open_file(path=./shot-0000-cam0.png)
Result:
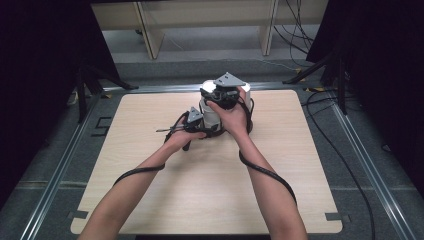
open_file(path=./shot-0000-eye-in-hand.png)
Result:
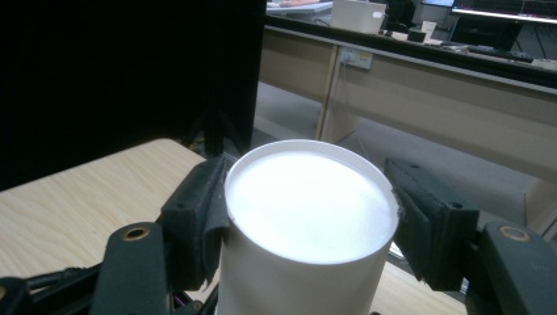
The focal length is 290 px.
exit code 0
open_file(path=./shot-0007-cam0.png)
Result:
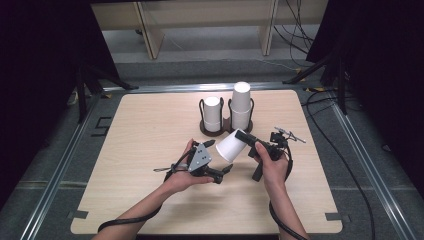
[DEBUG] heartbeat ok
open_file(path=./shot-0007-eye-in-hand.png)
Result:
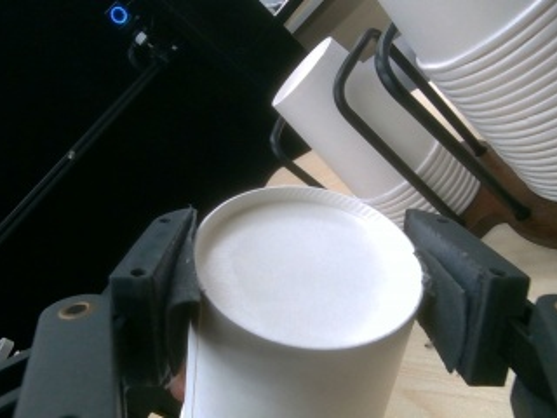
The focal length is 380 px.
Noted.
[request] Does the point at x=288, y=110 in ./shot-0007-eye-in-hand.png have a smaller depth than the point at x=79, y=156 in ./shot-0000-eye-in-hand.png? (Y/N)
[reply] Y.
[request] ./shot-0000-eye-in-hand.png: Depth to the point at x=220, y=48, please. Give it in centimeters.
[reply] About 116.7 cm.
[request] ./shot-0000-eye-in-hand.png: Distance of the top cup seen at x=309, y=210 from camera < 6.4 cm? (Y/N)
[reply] N.
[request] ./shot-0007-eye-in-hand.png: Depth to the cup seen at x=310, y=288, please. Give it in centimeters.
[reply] About 8.2 cm.
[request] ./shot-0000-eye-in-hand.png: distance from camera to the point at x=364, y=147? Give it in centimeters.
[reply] About 177.8 cm.
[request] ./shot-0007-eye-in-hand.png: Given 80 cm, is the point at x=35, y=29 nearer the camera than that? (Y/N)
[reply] N.
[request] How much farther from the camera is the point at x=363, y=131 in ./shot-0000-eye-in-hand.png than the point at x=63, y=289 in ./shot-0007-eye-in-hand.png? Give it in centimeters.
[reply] 83.4 cm.
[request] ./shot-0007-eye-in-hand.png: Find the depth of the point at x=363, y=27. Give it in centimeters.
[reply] About 167.5 cm.
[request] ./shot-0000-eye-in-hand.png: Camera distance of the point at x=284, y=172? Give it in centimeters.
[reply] About 9.6 cm.
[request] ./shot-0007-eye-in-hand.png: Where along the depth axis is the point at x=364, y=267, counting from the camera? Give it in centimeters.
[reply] About 8.9 cm.
